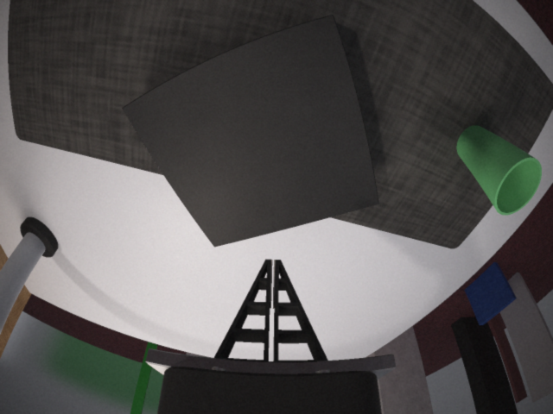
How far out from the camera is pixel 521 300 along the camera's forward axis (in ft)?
5.367

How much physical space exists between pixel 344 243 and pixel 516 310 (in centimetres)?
272.4

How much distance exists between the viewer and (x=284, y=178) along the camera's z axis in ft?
0.761

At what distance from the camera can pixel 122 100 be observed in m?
0.228

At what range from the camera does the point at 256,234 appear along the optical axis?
275mm

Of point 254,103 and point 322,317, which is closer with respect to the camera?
point 254,103

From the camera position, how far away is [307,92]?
184 mm

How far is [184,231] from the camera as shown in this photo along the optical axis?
34.2cm

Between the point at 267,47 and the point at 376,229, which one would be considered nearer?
the point at 267,47

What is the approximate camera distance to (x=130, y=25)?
7.09 inches

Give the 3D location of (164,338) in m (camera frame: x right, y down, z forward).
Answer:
(-0.293, 0.345, 0.594)

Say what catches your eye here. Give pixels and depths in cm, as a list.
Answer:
- cup (495,166): 18.1 cm

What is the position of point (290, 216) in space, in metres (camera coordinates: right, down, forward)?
(0.014, 0.009, 0.259)

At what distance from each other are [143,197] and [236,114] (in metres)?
0.187

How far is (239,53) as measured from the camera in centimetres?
16.6

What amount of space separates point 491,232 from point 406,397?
5.989 feet

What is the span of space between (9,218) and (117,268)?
0.285m
